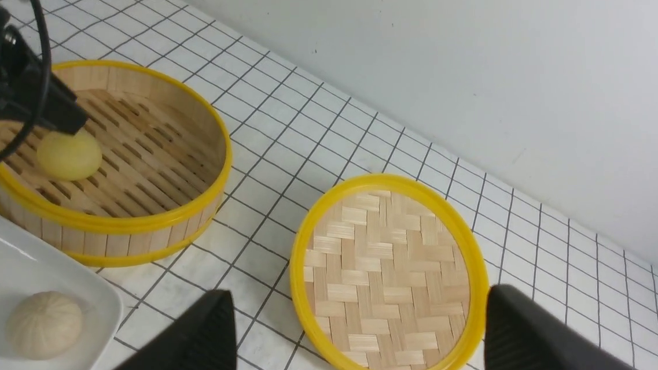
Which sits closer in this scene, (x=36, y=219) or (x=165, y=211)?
(x=36, y=219)

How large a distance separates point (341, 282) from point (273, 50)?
44.4 centimetres

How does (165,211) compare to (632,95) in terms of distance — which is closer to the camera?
(165,211)

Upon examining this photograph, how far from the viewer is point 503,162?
2.620ft

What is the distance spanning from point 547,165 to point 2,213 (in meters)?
0.686

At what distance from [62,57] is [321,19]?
351 mm

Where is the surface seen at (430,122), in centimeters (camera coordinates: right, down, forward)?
(15.6, -9.7, 80.7)

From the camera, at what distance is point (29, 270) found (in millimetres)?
458

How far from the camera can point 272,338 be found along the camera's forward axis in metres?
0.502

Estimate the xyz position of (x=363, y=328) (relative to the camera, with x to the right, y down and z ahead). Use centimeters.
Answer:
(3.5, 14.6, 53.1)

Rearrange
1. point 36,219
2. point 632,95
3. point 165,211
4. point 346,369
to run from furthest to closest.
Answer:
point 632,95, point 165,211, point 346,369, point 36,219

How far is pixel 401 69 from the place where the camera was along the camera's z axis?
30.50 inches

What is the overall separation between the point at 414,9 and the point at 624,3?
0.253m

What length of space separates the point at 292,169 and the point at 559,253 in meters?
0.398

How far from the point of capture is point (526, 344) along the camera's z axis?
94mm

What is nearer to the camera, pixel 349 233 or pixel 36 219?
pixel 36 219

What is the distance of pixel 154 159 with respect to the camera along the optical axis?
56.6 cm

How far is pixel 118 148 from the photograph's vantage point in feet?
1.835

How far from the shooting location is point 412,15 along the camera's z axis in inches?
28.44

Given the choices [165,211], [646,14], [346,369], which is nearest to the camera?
[346,369]

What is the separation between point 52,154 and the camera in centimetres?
49.4

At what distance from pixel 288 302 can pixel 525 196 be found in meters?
0.454

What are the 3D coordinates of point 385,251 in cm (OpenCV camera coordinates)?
(6.2, 7.4, 57.9)
